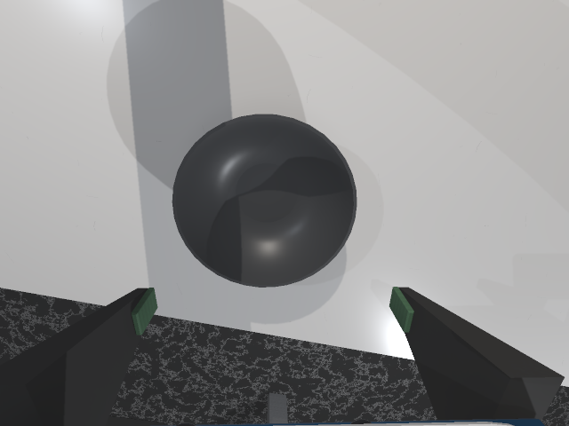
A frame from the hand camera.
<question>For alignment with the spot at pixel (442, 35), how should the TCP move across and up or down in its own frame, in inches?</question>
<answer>6.0 right, then 5.1 up</answer>
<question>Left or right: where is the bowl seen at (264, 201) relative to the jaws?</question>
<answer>left</answer>
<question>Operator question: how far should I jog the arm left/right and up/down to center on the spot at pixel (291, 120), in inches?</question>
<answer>0.5 right, then 2.3 up</answer>
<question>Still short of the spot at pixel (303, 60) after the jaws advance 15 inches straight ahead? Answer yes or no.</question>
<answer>no</answer>
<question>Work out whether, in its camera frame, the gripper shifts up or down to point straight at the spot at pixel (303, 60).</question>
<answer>up</answer>
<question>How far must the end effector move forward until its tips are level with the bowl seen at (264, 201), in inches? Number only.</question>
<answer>7.5</answer>
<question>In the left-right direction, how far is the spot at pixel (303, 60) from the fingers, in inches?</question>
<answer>1.1 right</answer>
